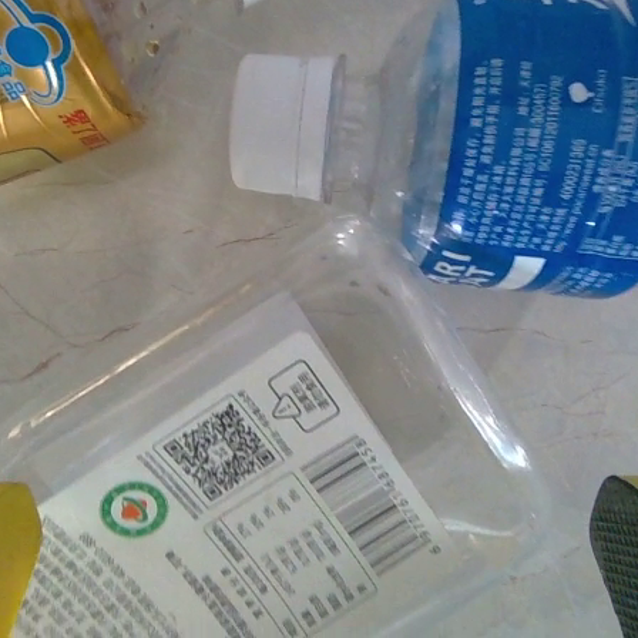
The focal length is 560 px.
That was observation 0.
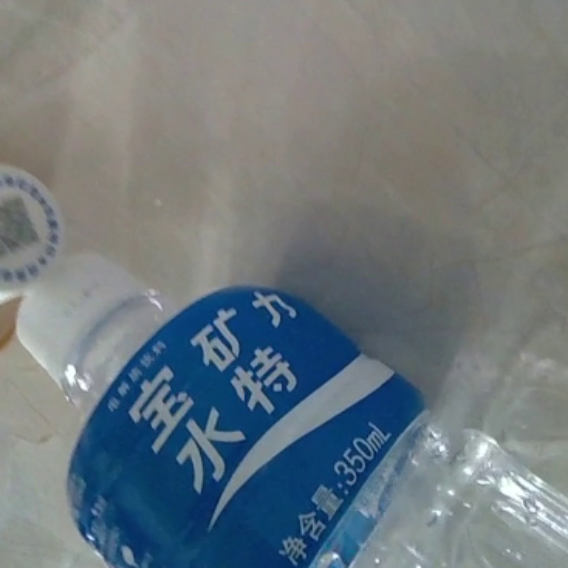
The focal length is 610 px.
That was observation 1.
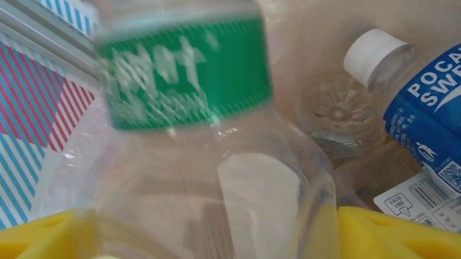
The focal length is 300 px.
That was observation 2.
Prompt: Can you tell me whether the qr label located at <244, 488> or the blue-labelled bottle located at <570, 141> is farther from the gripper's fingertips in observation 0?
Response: blue-labelled bottle

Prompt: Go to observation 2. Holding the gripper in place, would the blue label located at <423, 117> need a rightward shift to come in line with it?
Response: No.

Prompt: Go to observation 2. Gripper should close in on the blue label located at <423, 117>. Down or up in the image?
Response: up

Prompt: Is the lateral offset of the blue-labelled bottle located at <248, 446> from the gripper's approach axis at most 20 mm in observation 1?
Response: Yes.

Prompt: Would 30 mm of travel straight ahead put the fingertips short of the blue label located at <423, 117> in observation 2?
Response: Yes.

